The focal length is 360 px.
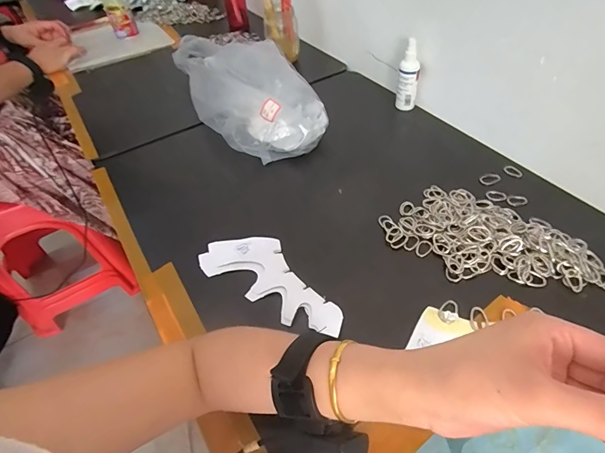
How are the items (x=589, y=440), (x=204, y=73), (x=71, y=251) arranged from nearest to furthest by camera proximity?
1. (x=589, y=440)
2. (x=204, y=73)
3. (x=71, y=251)

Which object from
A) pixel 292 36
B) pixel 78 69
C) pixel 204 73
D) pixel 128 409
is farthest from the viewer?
pixel 78 69

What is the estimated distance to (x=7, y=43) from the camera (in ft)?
3.177

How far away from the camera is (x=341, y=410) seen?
0.779 feet

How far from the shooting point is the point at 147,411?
0.268 m

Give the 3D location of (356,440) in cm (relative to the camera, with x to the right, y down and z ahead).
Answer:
(3.9, 15.0, 24.8)

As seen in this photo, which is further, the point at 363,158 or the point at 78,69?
the point at 78,69

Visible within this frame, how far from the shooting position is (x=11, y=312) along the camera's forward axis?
1.090 m

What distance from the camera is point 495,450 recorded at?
316mm

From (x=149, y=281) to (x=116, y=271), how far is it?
33.11 inches

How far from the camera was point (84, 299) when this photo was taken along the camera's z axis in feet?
3.935

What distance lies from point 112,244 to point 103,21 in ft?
2.139

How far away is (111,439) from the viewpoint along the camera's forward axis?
25.1 cm

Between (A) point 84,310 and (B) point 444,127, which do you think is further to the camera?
(A) point 84,310

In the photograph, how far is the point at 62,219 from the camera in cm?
102.5

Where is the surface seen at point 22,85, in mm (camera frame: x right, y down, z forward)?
(-590, -301, 796)

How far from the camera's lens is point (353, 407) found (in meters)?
0.231

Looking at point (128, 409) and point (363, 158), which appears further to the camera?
point (363, 158)

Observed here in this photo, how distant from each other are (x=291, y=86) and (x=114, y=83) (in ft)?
1.719

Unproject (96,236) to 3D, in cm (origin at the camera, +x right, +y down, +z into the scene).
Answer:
(-61.7, 2.9, 111.8)

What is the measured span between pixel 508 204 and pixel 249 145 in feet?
1.386

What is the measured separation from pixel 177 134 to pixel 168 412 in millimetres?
539

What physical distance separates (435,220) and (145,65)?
0.812 metres
